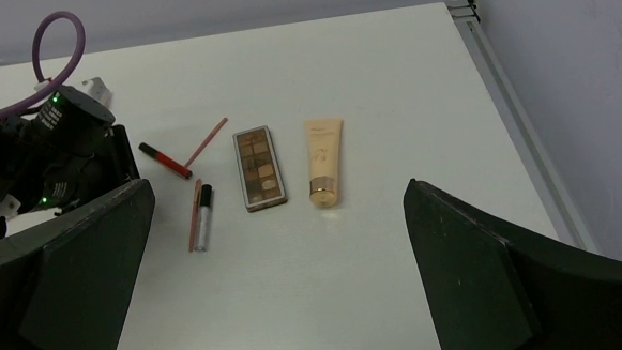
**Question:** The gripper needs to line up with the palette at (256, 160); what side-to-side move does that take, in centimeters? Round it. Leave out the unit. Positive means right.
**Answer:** -3

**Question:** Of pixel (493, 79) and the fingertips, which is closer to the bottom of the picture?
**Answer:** the fingertips

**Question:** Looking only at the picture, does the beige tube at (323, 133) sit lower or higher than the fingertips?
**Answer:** higher

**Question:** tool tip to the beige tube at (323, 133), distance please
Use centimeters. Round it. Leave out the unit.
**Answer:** 42

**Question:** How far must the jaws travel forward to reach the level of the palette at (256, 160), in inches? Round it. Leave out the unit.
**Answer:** 10

